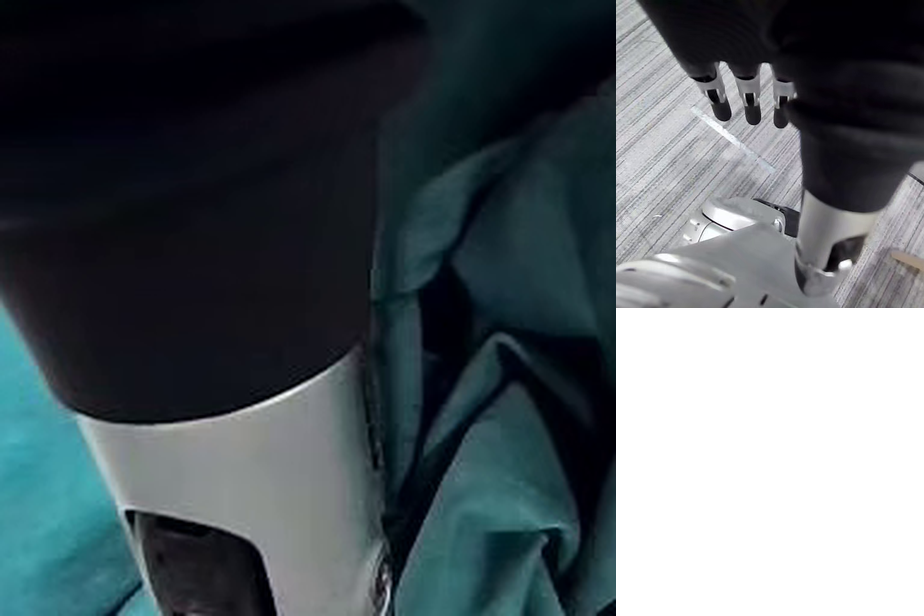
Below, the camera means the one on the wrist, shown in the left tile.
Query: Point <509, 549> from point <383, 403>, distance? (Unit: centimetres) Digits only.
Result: 2.5
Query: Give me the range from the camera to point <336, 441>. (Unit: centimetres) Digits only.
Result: 7.1
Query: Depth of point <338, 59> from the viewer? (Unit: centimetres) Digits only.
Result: 5.3
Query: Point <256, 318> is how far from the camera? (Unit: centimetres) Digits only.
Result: 6.3
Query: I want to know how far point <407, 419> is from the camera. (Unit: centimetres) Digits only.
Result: 9.4
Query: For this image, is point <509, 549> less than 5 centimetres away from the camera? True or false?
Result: false
